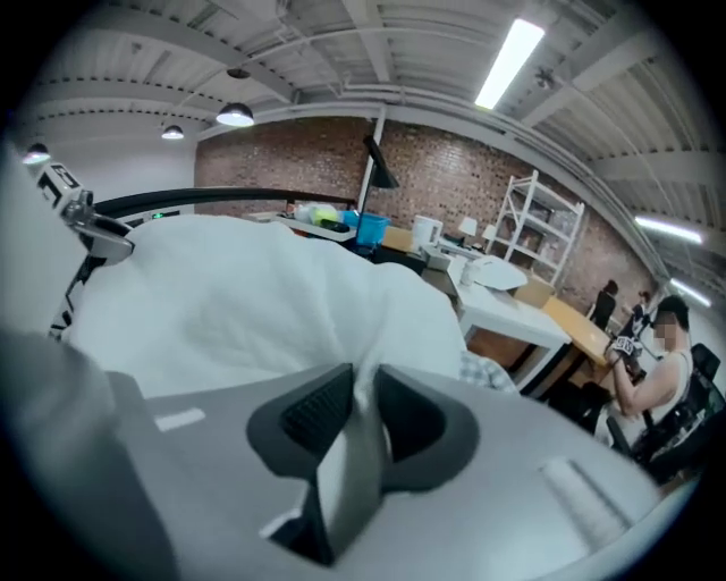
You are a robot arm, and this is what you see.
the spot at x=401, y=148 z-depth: 87.5 inches
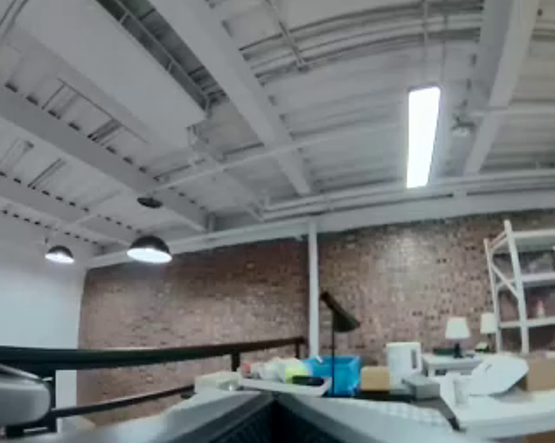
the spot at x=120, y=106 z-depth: 77.4 inches
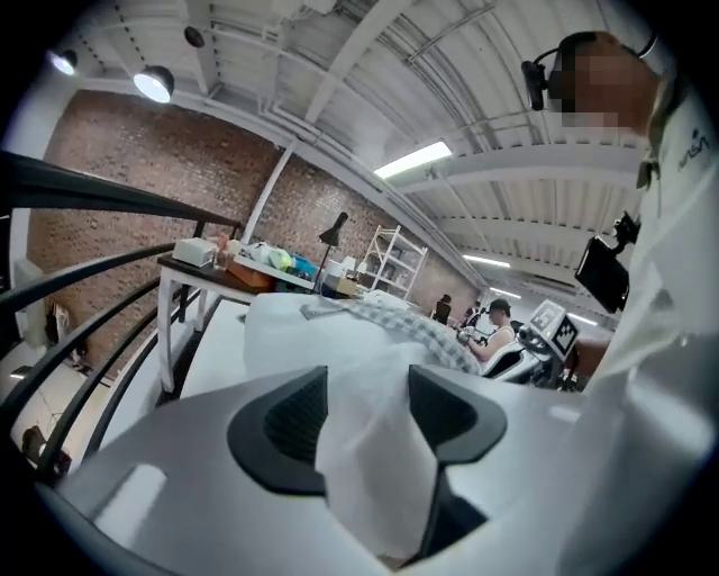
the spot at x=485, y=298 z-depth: 203.4 inches
